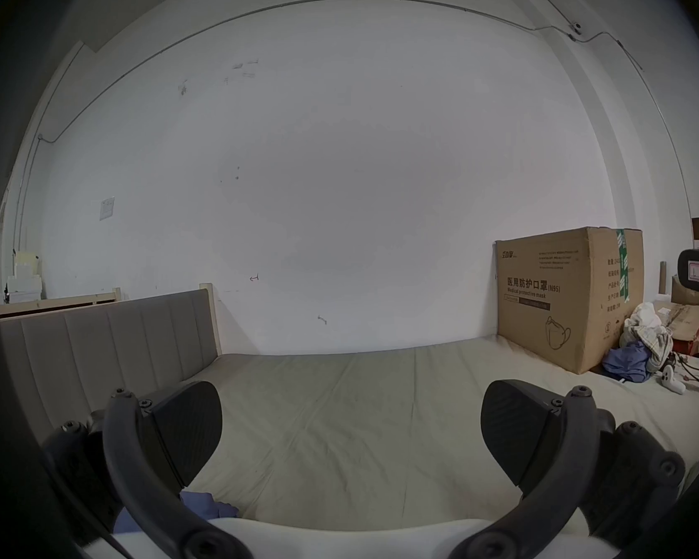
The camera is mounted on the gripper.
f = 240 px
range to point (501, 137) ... 104.3 centimeters
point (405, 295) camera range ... 112.1 centimeters
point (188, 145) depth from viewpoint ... 109.4 centimeters
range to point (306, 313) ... 113.6 centimeters
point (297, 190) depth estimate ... 110.2 centimeters
